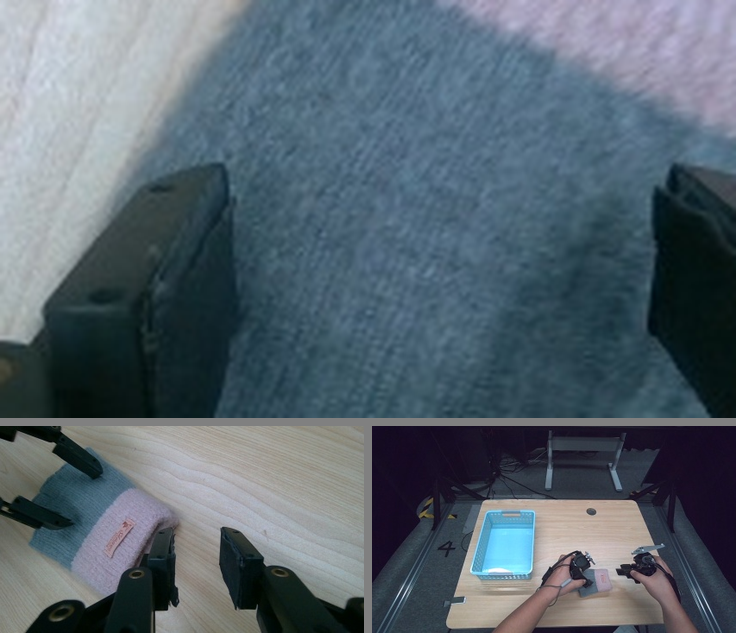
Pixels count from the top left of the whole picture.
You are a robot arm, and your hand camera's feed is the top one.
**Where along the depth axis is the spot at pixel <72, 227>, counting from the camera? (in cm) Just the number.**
12.6

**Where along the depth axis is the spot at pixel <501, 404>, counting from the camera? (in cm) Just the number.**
11.0

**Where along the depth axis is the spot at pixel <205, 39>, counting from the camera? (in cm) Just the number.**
13.6

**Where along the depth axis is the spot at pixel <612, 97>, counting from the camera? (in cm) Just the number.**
12.7

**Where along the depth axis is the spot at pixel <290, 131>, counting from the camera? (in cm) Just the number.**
11.8

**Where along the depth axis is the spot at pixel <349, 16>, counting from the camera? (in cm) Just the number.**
12.7

